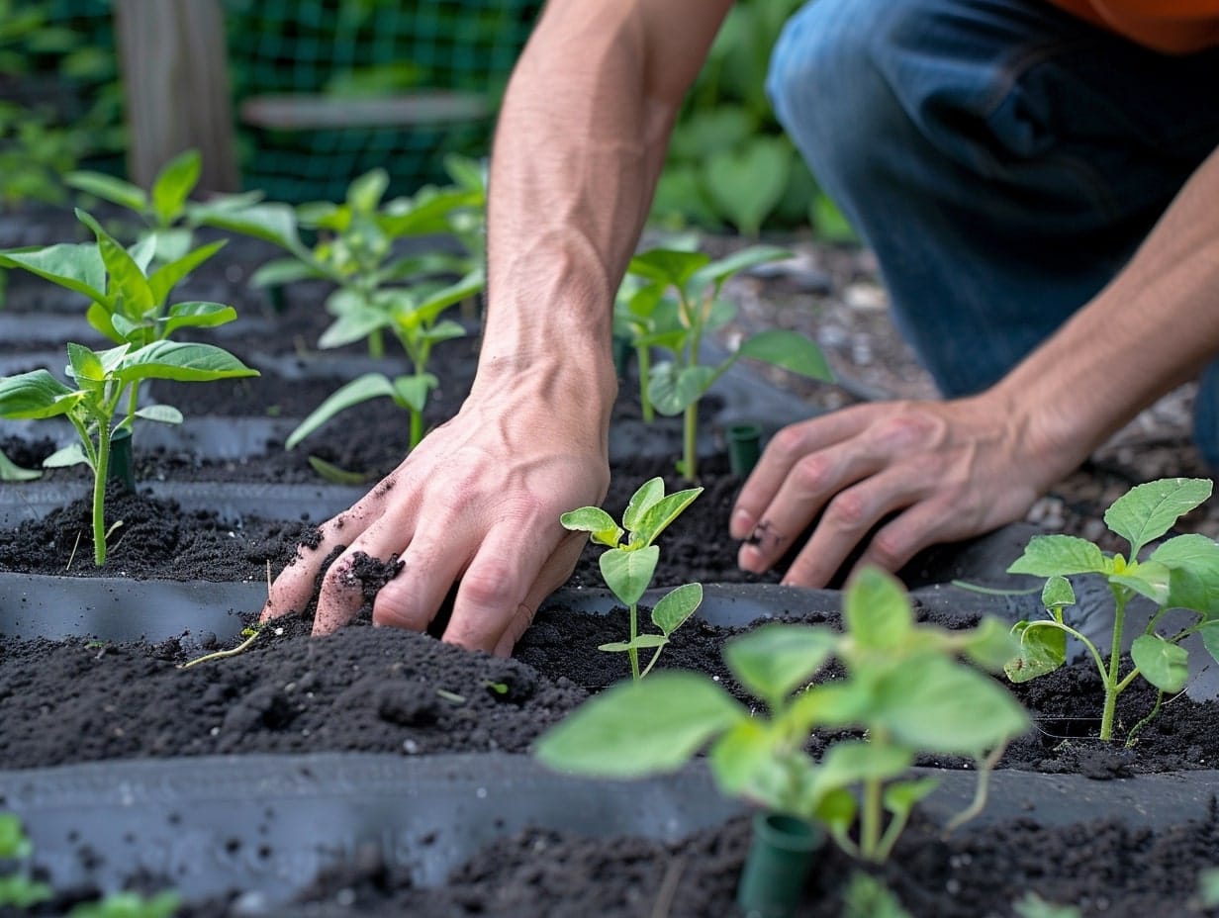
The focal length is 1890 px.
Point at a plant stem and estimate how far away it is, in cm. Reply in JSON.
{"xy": [1113, 664], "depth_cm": 91.5}
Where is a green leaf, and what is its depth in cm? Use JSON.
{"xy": [640, 727], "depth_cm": 65.6}
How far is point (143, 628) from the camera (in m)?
0.981
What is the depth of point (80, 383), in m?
0.972
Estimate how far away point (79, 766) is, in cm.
78.5
